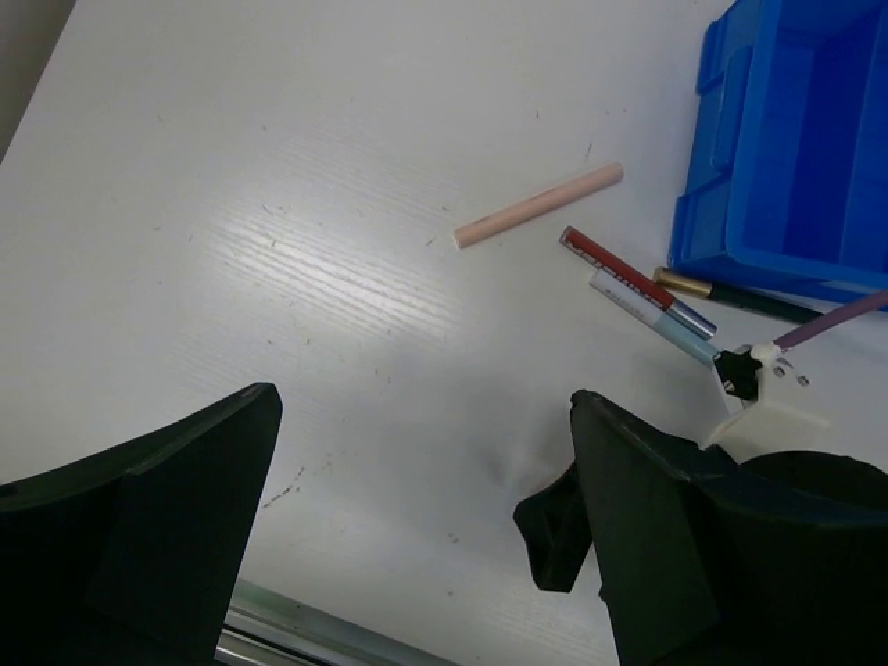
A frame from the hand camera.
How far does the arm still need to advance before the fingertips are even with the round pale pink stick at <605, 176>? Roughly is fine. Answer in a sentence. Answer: Measured along the approach axis, the fingertips are short of the round pale pink stick at <605, 176> by 26 cm.
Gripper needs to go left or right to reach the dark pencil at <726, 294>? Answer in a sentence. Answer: To center on the dark pencil at <726, 294>, the arm must translate right.
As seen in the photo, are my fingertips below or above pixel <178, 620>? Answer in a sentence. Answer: The fingertips appear above pixel <178, 620> in the photo.
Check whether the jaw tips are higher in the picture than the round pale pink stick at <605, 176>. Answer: No.
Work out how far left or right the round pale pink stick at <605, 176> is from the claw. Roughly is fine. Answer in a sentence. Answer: Compared with the fingertips, the round pale pink stick at <605, 176> sits off to the side by 12 cm right.
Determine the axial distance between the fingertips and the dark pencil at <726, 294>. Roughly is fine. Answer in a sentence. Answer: Along the gripper's pointing direction, the dark pencil at <726, 294> lies ahead of the fingertips by 19 cm.
